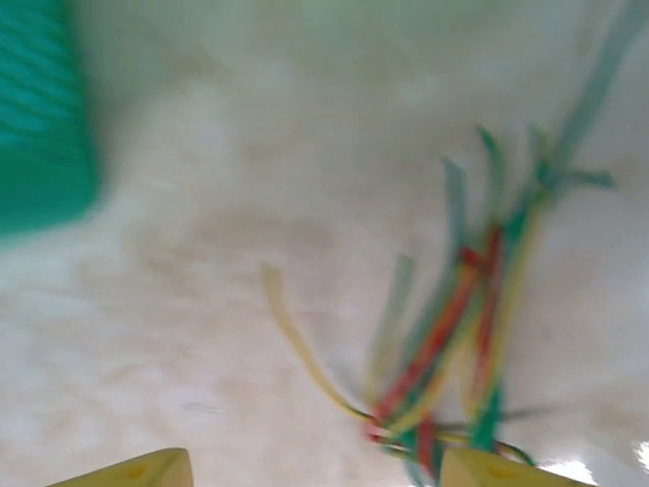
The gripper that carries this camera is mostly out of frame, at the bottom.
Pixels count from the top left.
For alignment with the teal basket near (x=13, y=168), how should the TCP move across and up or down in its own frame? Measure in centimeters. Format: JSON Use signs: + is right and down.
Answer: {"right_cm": -10.8, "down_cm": -4.0}
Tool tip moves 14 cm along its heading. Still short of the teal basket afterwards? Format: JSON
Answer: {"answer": false}
